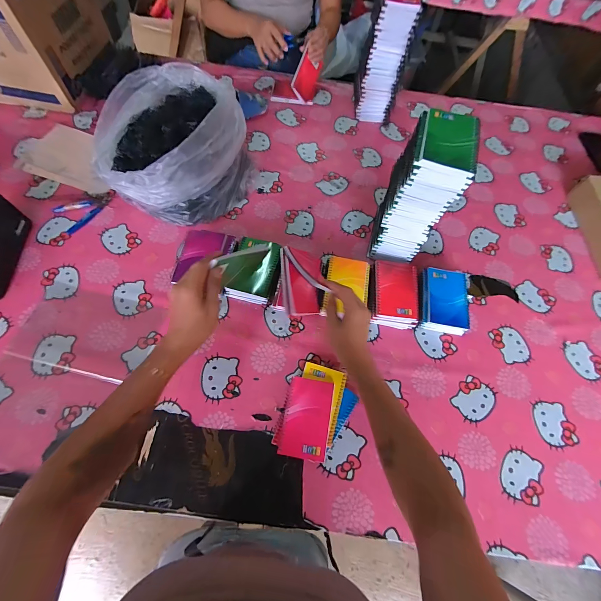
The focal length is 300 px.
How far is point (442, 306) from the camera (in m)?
0.60
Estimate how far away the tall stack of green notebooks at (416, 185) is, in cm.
58.5
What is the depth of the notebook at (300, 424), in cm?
52.0
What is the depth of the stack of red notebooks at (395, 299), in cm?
63.6
